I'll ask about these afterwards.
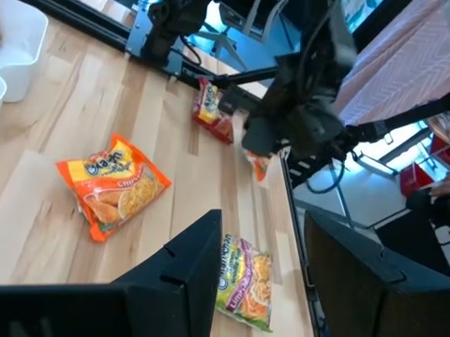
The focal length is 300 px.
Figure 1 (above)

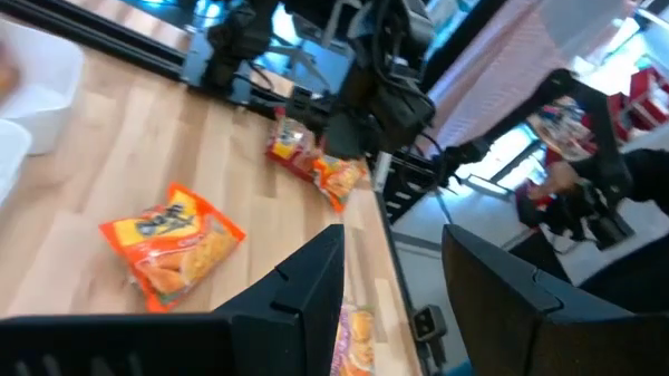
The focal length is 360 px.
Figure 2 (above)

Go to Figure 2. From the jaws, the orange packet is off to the left as seen in the photo.
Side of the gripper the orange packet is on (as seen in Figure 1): left
